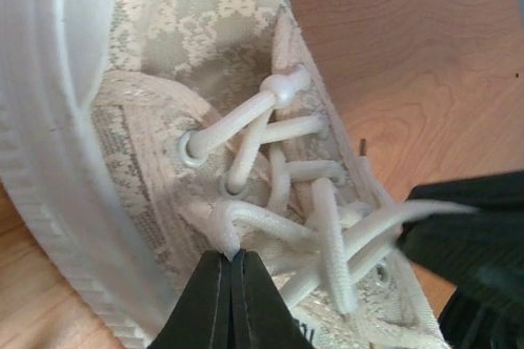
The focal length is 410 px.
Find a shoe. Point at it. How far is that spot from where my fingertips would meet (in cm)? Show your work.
Where the fingertips would meet: pixel (231, 276), depth: about 9.5 cm
Shoe: pixel (159, 121), depth: about 9.5 cm
Ahead = object depth - fingertip depth = 9.5 - 9.5 = 0.0 cm
Right of the fingertips: about -1.7 cm
Down from the fingertips: about -3.6 cm
Straight-line distance = sqrt(ahead^2 + right^2 + down^2) = sqrt(0.0^2 + (-1.7)^2 + (-3.6)^2) = 4.0 cm
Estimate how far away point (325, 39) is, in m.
0.23
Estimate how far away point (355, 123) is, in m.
0.24
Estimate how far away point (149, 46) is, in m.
0.11
